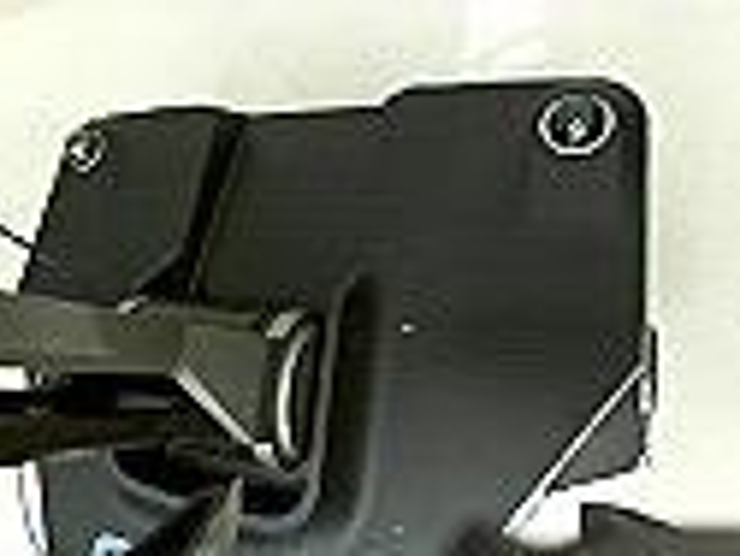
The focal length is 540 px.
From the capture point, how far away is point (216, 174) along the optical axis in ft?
1.883

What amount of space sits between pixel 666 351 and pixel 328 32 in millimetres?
678

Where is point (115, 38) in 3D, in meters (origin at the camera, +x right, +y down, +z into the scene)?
(-0.504, -0.477, 1.022)

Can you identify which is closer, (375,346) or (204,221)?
(375,346)

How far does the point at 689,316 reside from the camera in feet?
2.094

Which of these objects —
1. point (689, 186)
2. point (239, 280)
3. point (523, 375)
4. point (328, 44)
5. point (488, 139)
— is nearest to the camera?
point (523, 375)

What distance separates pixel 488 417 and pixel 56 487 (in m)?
0.426

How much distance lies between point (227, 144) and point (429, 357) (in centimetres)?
33.8

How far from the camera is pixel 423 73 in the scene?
815mm

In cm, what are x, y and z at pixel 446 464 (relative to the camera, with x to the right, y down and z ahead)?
(5.6, 13.9, 40.3)

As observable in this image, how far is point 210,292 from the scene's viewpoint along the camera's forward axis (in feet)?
1.778

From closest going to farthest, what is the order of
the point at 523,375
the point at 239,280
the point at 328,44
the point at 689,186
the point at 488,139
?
the point at 523,375
the point at 488,139
the point at 239,280
the point at 689,186
the point at 328,44

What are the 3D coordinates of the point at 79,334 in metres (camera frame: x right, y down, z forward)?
(-0.131, 0.025, 0.233)

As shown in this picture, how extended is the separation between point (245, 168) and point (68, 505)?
0.391 meters

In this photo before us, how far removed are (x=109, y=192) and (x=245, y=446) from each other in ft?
1.187

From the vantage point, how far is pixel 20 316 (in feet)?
0.698

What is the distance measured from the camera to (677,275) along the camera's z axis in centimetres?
65.0

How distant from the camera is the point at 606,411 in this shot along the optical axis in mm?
392

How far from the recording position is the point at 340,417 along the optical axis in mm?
418

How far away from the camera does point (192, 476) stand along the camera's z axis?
47.9cm

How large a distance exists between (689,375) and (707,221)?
18.1cm

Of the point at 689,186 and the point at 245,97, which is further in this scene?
the point at 245,97

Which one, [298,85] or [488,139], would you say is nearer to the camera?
[488,139]
